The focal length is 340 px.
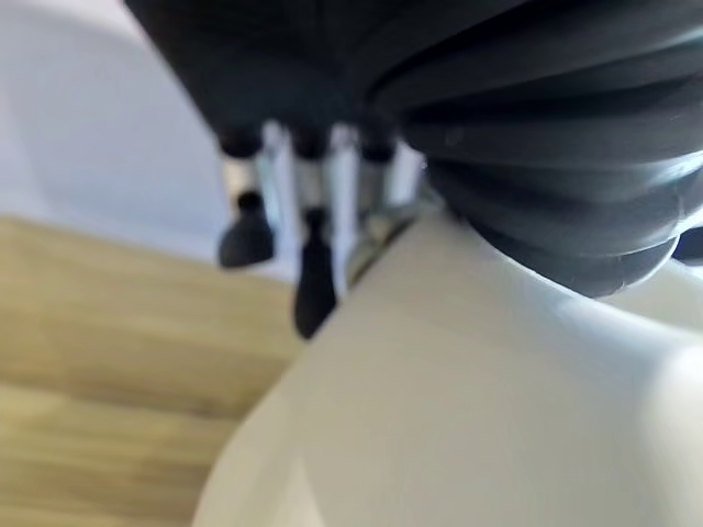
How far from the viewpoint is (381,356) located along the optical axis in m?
0.078

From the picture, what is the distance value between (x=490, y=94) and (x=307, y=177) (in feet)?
0.288

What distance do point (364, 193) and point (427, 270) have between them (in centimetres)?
6.1

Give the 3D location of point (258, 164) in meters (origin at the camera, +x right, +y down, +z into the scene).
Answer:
(-0.035, -0.041, 0.119)

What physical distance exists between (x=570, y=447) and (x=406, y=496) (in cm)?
3.0

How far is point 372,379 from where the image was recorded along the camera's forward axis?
76 millimetres

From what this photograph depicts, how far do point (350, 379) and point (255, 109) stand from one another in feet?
0.252

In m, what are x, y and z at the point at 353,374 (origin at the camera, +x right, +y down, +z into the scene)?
(-0.001, 0.021, 0.079)

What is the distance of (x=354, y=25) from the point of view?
63 millimetres

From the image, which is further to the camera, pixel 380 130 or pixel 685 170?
pixel 380 130

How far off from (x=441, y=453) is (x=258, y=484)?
2.22 inches

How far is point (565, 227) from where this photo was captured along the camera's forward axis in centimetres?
7.1

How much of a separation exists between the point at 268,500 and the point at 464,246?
0.079m

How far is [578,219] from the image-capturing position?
6.9 centimetres

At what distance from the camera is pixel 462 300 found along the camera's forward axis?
77 millimetres

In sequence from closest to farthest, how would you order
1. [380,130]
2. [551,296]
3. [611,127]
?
[611,127] → [551,296] → [380,130]

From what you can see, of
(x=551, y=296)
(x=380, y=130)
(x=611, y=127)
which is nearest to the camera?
(x=611, y=127)

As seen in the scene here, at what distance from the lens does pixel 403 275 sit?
3.44 inches

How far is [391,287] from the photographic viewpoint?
87mm

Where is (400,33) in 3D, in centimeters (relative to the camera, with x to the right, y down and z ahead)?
(0.7, -4.3, 5.9)

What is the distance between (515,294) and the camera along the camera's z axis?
0.075 m

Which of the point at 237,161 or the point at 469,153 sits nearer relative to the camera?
the point at 469,153

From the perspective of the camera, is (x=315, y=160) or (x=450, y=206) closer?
(x=450, y=206)
